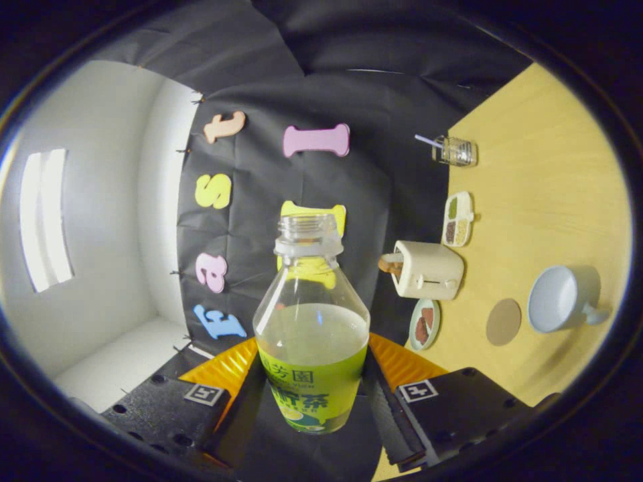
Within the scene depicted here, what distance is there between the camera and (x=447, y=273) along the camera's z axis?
1.502ft

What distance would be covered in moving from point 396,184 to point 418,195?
97 mm

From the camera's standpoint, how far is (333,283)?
99 mm

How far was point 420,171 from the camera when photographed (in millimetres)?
713

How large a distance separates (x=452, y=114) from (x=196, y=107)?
56.69 inches

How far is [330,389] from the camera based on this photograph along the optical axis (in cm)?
8.9

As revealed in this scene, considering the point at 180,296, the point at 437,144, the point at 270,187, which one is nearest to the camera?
the point at 437,144

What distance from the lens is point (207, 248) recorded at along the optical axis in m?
1.036

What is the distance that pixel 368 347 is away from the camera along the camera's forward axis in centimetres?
11.4

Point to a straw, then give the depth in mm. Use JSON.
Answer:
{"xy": [429, 141], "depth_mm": 502}

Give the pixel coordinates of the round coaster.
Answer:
(504,320)

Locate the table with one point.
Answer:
(550,201)

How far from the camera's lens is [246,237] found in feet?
3.163

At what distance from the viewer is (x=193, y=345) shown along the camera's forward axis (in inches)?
45.41

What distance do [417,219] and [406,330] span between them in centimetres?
54.1

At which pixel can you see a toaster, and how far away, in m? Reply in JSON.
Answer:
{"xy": [426, 269], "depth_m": 0.468}

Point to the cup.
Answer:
[560, 299]

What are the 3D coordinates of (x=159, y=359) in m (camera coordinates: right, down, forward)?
(-1.090, 0.916, 0.898)

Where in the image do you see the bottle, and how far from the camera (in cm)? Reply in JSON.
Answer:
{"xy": [312, 334], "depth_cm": 8.8}

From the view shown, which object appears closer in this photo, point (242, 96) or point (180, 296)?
point (242, 96)

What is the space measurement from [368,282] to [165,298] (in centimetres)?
145.6

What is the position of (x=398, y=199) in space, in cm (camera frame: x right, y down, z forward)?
(28.8, -17.9, 75.6)

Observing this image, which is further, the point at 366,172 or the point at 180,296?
the point at 180,296
